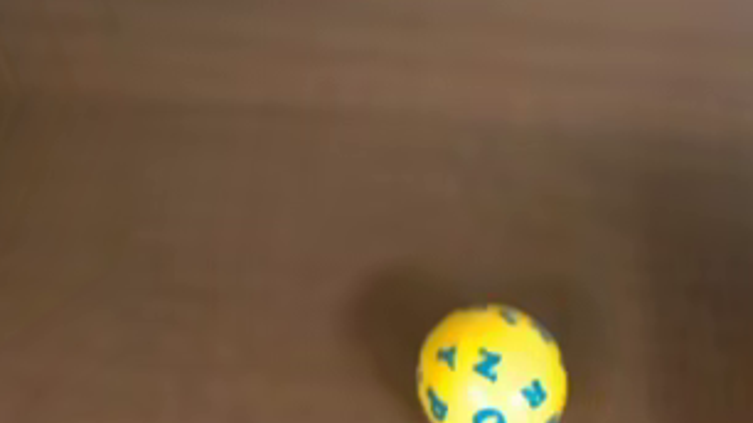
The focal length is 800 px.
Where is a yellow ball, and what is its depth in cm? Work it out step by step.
Location: (490, 370)
Edge pixels: (419, 379), (564, 379)
Size in the image = 564 - 419 = 145 px
Actual size ~ 6.1 cm
Distance from the camera = focal length * actual size / size in the image = 800 * 6.1 / 145 = 33.7 cm
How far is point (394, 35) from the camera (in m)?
0.512
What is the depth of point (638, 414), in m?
0.386
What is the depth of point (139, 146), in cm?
47.0
